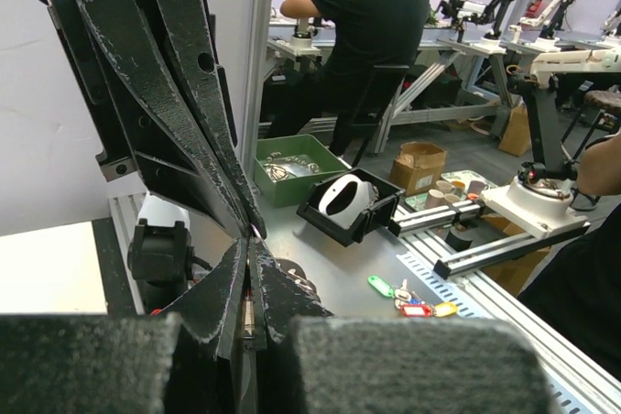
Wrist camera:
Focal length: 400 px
How far into the scene is the black holder at pixel [374, 217], counting from the camera?
1: 14.6 in 2: 61.7 in 3: 7.1 in 4: 30.0 in
4: 30.0 in
Planning a pinch grasp: is the black holder at pixel [374, 217] narrower than the 3 in finger gap?
1: No 2: Yes
1: No
How far off is the green bin at pixel [285, 193] from the black holder at pixel [374, 217]?
1: 3.3 in 2: 7.2 in
2: 7.2 in
